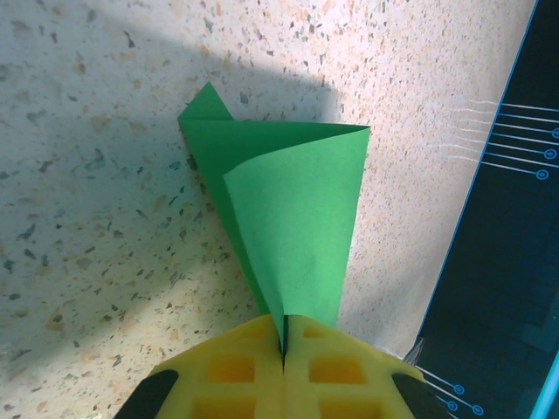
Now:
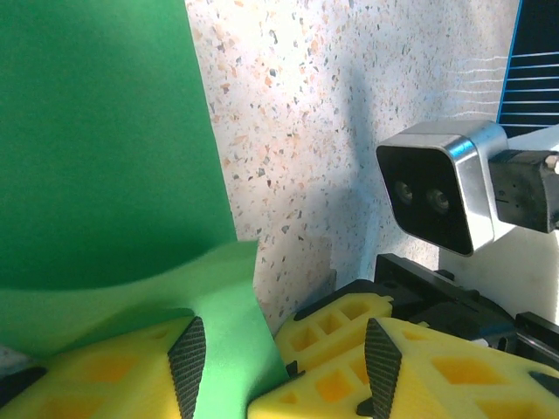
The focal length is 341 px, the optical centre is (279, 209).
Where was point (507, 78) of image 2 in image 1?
[495, 122]
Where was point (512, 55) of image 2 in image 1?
[502, 103]
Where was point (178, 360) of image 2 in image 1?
on the gripper
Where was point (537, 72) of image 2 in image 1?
[520, 122]
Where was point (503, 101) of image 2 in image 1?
[488, 142]
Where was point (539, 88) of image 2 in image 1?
[520, 136]
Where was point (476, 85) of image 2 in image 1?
[468, 131]
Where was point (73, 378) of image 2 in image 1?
on the gripper
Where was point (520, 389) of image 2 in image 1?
on the gripper
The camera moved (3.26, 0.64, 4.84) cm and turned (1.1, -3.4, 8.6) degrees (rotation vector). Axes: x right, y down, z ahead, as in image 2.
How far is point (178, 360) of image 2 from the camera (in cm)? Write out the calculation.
In image 1: it moves with the camera, so can't triangulate
Depth by eye ≈ 7.4 cm
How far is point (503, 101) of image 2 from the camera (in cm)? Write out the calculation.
In image 1: (488, 142)
Lens distortion: small
Without the rotation = (488, 142) rotated by (-1.1, 3.4, -8.6) degrees = (503, 113)
Shift in y = 113 - 101 = 12 px
Pixels from centre = 113 - 209 = -96 px
Depth = (focal length · move down - pixels from centre · move ahead) / shift = (341 · 0.64 - (-96) · 4.84) / 12 = (218.24 - (-464.64)) / 12 = 682.88 / 12 = 56.9 cm
